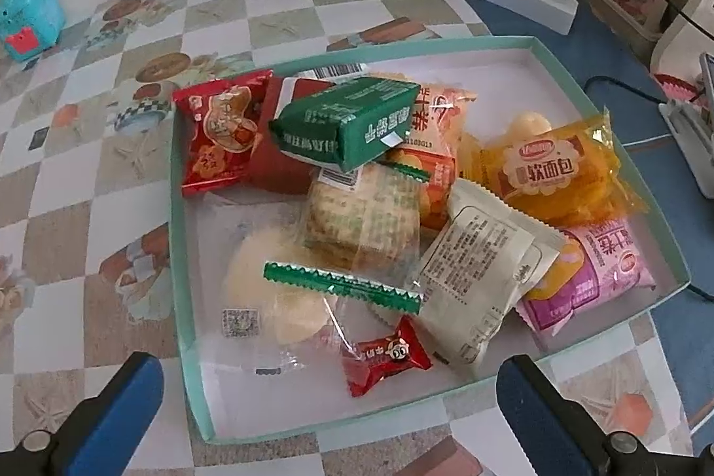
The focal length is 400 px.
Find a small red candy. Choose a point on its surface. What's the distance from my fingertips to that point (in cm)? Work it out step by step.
Where the fingertips would meet: pixel (330, 349), depth ≈ 12.9 cm
Small red candy: pixel (383, 354), depth ≈ 18.5 cm
Ahead = object depth - fingertip depth = 18.5 - 12.9 = 5.6 cm
Right of the fingertips ≈ 2.6 cm
Down from the fingertips ≈ 1.9 cm
Total distance = √(ahead² + right² + down²) = √(5.6² + 2.6² + 1.9²) = 6.5 cm
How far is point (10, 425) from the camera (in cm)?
18.1
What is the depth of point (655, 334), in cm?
18.9
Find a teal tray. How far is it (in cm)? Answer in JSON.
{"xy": [183, 298], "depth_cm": 19.9}
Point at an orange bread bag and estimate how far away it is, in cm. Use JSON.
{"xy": [546, 177], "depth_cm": 18.0}
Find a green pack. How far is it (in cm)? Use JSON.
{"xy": [345, 128], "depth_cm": 15.2}
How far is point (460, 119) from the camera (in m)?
0.220
